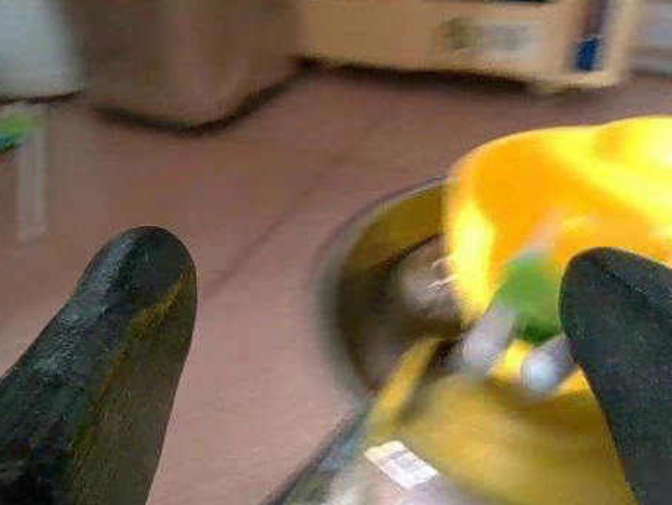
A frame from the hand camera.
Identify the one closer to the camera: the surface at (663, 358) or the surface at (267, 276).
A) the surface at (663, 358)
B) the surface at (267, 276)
A) the surface at (663, 358)

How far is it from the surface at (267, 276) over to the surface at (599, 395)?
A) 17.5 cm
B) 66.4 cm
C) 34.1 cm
A) 17.5 cm

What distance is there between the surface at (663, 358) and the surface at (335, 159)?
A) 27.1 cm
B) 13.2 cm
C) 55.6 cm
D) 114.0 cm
A) 27.1 cm

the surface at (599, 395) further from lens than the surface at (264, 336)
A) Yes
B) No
B) No

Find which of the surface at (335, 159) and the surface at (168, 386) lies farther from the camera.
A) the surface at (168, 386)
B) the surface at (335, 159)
B) the surface at (335, 159)

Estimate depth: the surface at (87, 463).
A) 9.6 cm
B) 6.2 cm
B) 6.2 cm

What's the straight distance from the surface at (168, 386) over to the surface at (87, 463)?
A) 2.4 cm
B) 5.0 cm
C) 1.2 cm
A) 2.4 cm

